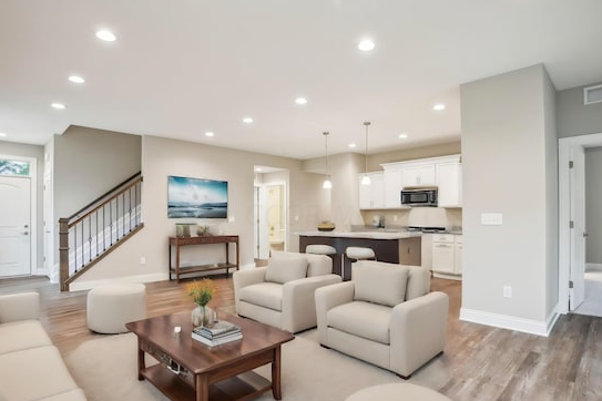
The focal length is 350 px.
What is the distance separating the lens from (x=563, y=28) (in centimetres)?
277

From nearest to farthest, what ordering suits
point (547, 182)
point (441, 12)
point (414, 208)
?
1. point (441, 12)
2. point (547, 182)
3. point (414, 208)

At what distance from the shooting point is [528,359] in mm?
2827

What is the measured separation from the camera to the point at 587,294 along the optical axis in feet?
16.6

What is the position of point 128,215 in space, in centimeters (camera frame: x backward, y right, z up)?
(-714, -348, -31)

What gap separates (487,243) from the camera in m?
3.69

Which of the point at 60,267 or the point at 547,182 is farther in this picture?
the point at 60,267

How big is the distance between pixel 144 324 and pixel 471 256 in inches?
131

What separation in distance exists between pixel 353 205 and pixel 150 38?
5.95 meters

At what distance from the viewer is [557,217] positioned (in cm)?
396

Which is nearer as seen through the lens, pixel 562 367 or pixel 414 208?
pixel 562 367

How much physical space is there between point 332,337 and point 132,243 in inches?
185

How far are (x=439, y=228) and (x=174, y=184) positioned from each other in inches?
217

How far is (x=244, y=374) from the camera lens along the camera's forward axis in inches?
97.2

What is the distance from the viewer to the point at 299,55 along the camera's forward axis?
10.9ft

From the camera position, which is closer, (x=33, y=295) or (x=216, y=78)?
(x=33, y=295)

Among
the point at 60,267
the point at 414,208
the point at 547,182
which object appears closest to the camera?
the point at 547,182

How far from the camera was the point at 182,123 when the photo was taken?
5744 mm

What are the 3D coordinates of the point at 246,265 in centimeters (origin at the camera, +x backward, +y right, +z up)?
(-782, -121, -147)

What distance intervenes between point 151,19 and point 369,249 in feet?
13.2

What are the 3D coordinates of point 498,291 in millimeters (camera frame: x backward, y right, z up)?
(-3607, 2132, -988)

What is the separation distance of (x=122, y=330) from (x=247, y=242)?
4258 millimetres

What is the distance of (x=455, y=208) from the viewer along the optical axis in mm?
7145
